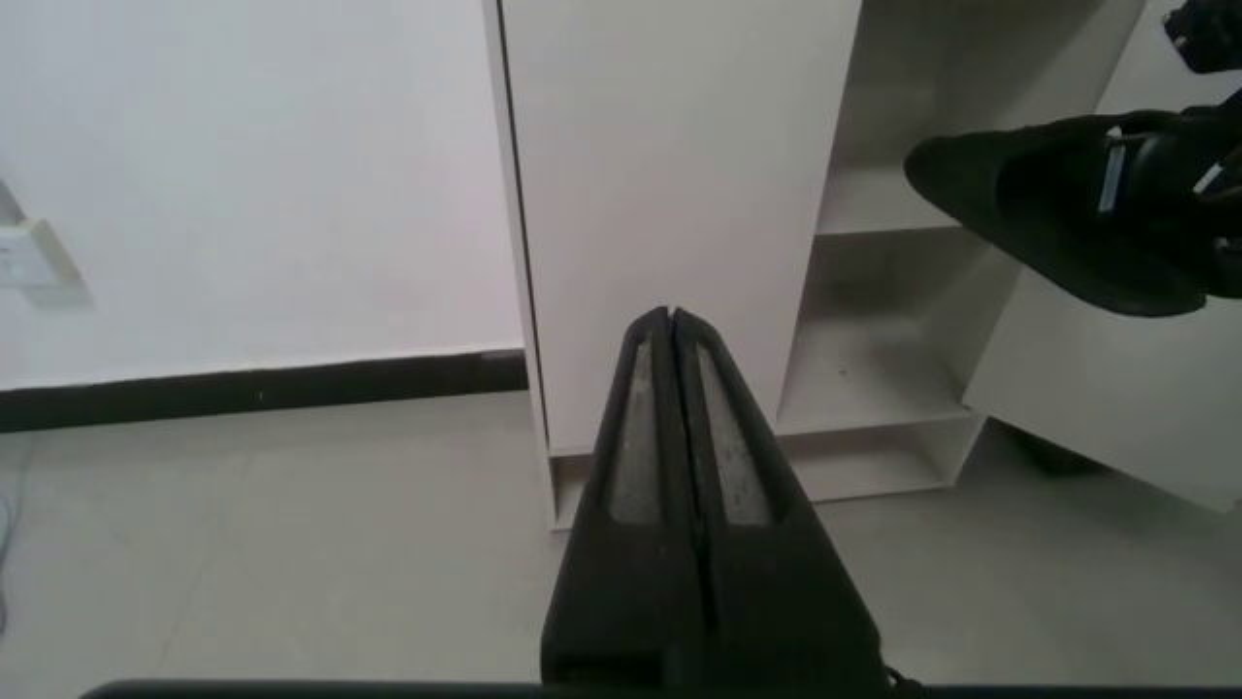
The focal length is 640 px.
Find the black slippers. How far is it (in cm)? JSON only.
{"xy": [1068, 185], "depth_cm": 30.2}
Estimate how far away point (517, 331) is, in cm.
72.4
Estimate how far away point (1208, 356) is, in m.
0.432
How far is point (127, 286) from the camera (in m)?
0.635
